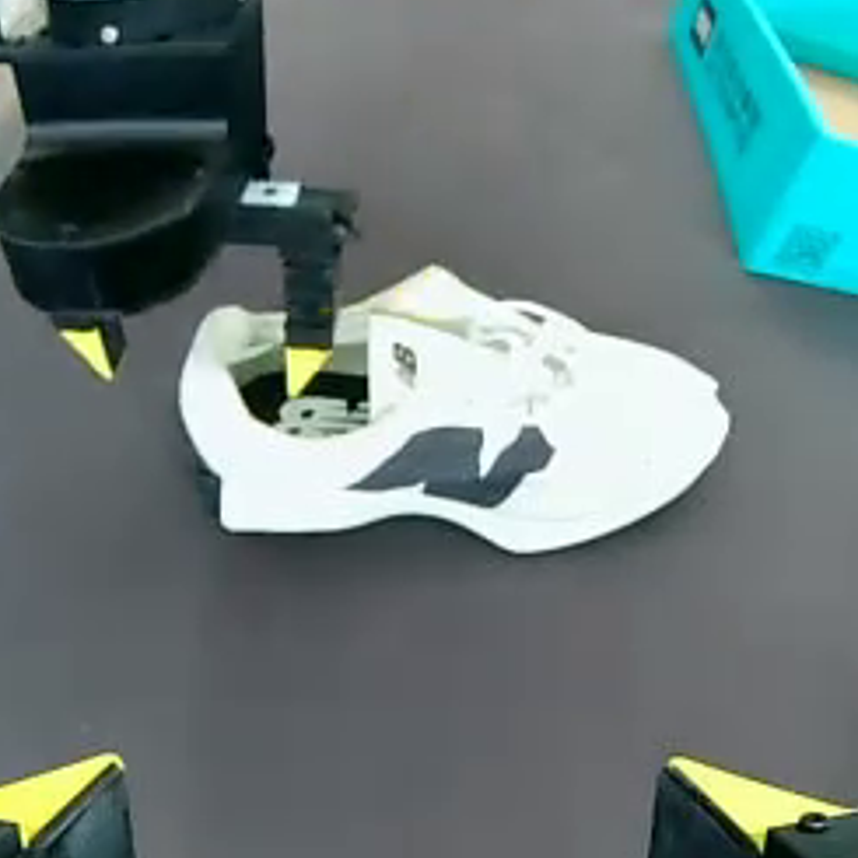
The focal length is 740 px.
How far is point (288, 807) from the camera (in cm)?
33.9
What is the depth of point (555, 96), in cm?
56.6
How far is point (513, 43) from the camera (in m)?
0.603
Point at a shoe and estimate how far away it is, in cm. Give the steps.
Position in the image: (523, 429)
Edges: (445, 518), (463, 284)
Apparent size = √((463 - 445)² + (518 - 284)²) = 235 px
Physical size ≈ 11.8 cm
Depth = focal length × physical size / apparent size = 740 × 11.8 / 235 = 37.2 cm
